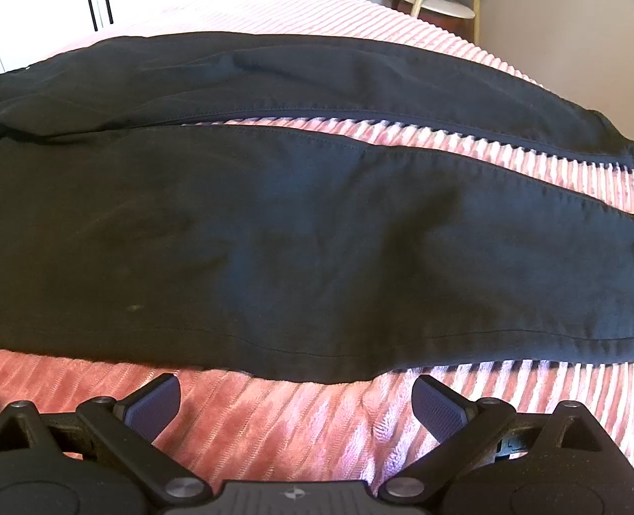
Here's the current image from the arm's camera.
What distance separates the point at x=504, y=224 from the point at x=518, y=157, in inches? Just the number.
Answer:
4.8
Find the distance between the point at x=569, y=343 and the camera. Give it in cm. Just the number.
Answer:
20.4
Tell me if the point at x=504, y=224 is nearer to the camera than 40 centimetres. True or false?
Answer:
True.
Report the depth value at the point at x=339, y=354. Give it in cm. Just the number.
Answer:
20.5
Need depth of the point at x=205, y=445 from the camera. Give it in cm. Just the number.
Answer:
16.9
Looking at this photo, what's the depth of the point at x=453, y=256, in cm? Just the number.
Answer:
24.5
